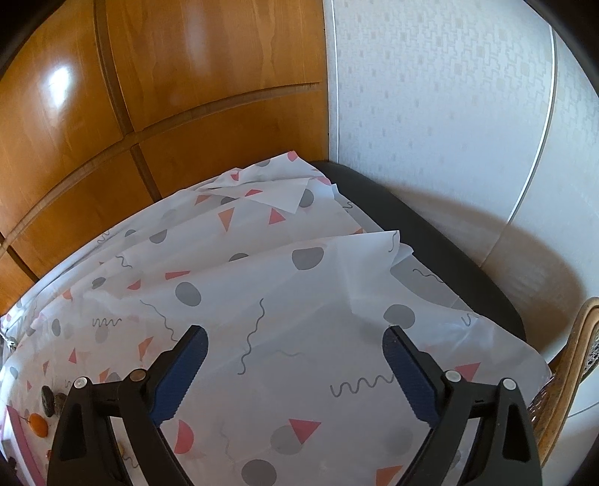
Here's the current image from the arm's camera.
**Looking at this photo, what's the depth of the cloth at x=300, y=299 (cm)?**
22.9 centimetres

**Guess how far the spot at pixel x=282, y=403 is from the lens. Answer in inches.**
7.0 inches

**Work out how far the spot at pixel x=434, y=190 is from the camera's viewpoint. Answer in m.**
0.308 metres

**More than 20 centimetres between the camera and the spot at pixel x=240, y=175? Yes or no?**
yes

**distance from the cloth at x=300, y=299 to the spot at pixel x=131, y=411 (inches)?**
7.5 inches

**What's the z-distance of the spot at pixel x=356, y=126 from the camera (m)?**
0.389 metres

